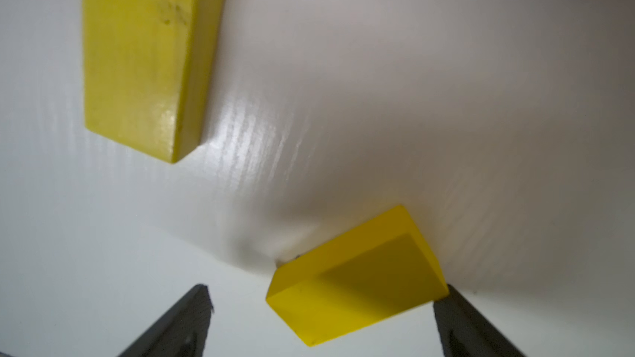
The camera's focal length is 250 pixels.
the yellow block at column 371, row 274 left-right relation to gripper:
Right
